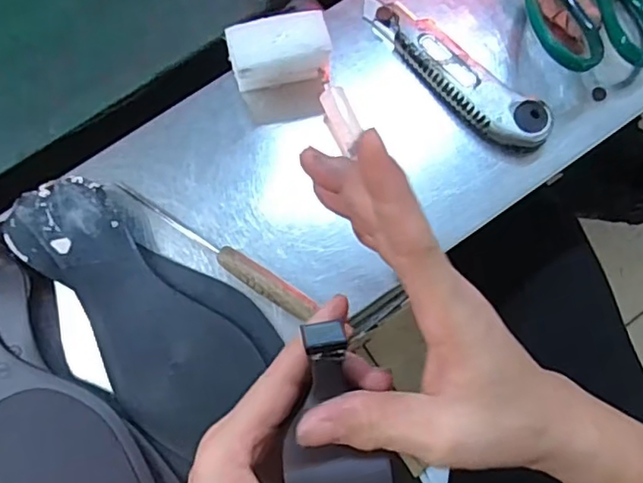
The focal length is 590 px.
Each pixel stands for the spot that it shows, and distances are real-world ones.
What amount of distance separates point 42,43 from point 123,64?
0.226 ft

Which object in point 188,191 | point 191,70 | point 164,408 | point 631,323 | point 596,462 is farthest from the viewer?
point 631,323

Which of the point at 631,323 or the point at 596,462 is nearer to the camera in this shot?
the point at 596,462

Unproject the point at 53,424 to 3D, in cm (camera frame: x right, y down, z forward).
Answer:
(-15.9, 11.0, 36.6)

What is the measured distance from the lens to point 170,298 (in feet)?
1.260

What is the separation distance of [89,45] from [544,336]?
1.467 feet

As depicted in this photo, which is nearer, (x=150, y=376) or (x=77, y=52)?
(x=150, y=376)

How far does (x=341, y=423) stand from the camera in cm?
23.2

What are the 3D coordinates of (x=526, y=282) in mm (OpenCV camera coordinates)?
(187, 38, 521)

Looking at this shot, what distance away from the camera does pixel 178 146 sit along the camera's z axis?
0.428 m

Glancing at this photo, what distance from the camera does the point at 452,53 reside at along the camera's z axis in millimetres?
408

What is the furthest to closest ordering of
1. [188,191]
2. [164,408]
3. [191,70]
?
[191,70]
[188,191]
[164,408]

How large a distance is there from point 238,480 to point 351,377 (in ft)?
0.220

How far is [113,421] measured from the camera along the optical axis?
1.201ft

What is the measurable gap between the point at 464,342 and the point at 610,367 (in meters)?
0.334

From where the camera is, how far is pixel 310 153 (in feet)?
0.853

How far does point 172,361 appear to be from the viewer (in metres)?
0.378

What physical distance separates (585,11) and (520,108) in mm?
89

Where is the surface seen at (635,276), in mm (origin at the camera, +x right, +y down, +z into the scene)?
(670, 73, 1197)

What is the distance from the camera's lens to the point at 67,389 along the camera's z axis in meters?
0.369

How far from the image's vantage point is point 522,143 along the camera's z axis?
0.395 meters

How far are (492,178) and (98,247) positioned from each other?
0.262 metres

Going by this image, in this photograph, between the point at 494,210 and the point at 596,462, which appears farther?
the point at 494,210
